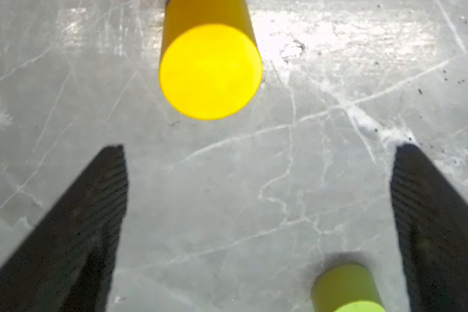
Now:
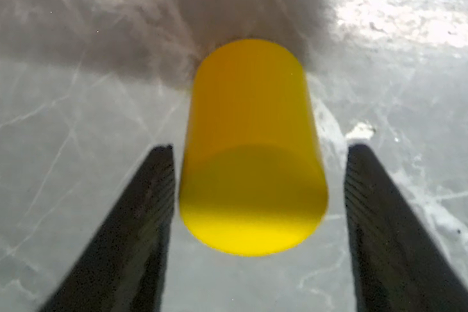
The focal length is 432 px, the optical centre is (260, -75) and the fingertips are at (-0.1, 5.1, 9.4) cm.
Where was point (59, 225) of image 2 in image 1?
[61, 158]
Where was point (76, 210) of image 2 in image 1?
[75, 142]
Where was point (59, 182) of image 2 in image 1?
[61, 117]
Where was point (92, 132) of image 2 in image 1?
[88, 68]
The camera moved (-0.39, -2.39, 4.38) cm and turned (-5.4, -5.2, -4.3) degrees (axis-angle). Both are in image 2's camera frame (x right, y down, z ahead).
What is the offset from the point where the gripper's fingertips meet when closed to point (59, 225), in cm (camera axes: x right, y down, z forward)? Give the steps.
In image 1: (61, 158)
Lens distortion: small
Corrected for the turn = (61, 158) rotated by (5.4, 5.2, 4.3) degrees = (100, 88)
Parallax in y = 88 - 225 = -137 px
Pixels from centre = 88 - (-75) = 163 px
Depth = (focal length * move down - pixels from centre * move ahead) / parallax = (432 * (-2.39) - 163 * 4.38) / (-137) = (-1032.48 - 713.94) / (-137) = -1746.42 / (-137) = 12.7 cm
Right of the camera: about -5.9 cm
Down from the camera: about 8.3 cm
Offset = (right, down, depth) - fingertips = (-5.9, 8.3, 12.7) - (-0.1, 5.1, 9.4) = (-5.8, 3.2, 3.3) cm
Between the fingers? no
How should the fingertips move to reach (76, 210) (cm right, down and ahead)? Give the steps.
In image 1: (75, 142)
Lens distortion: small
Corrected for the turn = (75, 142) rotated by (5.4, 5.2, 4.3) degrees = (113, 75)
Parallax in y = 75 - 210 = -135 px
Pixels from centre = 75 - (-75) = 150 px
Depth = (focal length * move down - pixels from centre * move ahead) / parallax = (432 * (-2.39) - 150 * 4.38) / (-135) = (-1032.48 - 657) / (-135) = -1689.48 / (-135) = 12.5 cm
Right of the camera: about -5.3 cm
Down from the camera: about 7.7 cm
Offset = (right, down, depth) - fingertips = (-5.3, 7.7, 12.5) - (-0.1, 5.1, 9.4) = (-5.2, 2.6, 3.1) cm
Between the fingers? no
